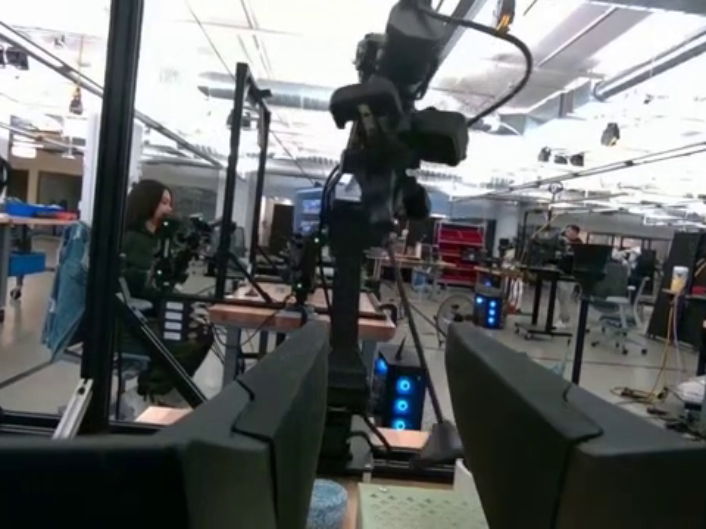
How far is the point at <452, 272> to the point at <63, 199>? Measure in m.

About 4.41 m.

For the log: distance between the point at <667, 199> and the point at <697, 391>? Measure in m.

Just about 2.56 m.

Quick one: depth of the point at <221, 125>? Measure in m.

Close to 4.95 m.

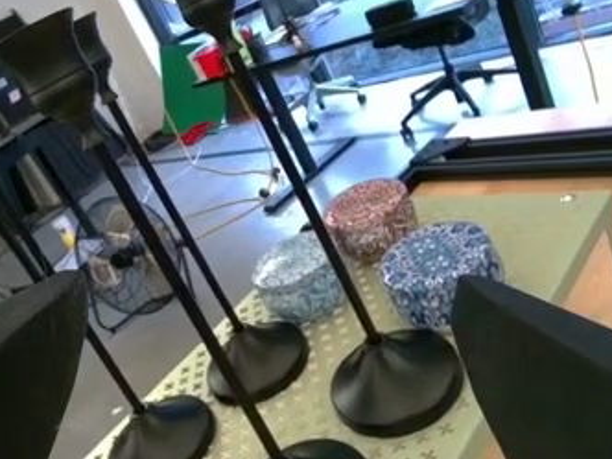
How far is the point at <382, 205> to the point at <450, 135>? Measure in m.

About 0.51 m.

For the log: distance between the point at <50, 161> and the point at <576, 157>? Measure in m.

Just about 3.12 m.

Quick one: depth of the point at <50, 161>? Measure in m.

Close to 3.26 m.

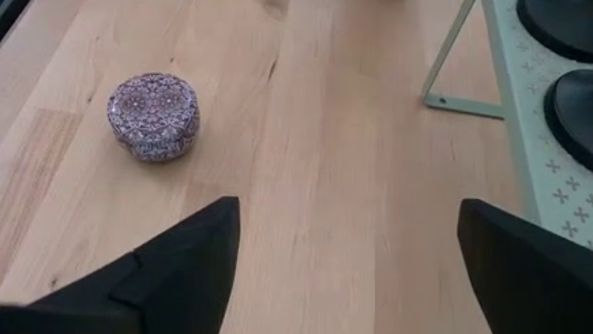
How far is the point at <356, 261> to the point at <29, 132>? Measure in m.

About 0.26 m.

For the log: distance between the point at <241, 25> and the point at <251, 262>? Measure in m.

Just about 0.23 m.

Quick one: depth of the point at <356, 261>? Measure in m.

Close to 0.31 m.

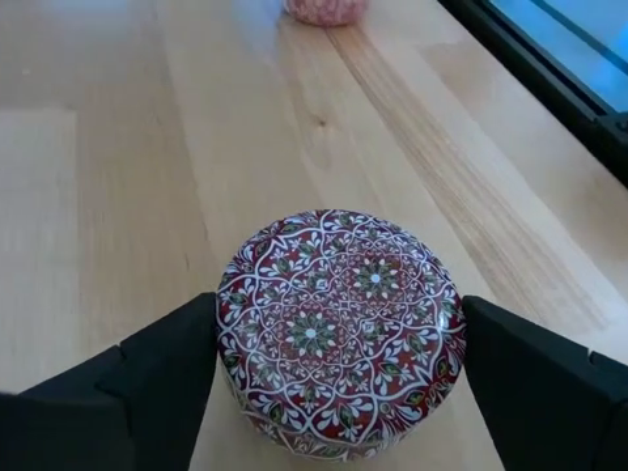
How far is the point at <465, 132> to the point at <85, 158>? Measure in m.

About 0.18 m.

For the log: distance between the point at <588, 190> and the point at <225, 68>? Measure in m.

Just about 0.19 m.

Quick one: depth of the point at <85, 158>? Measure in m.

Close to 0.18 m.

